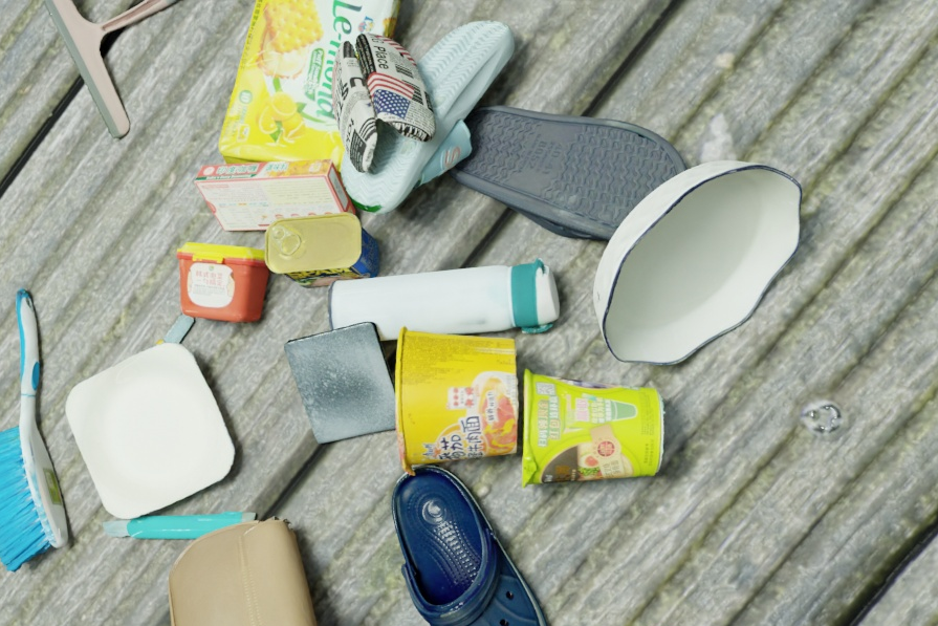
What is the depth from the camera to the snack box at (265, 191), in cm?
101.2
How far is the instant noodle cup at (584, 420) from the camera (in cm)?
88.8
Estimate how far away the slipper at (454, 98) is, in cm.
96.2
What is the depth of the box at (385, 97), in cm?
91.8
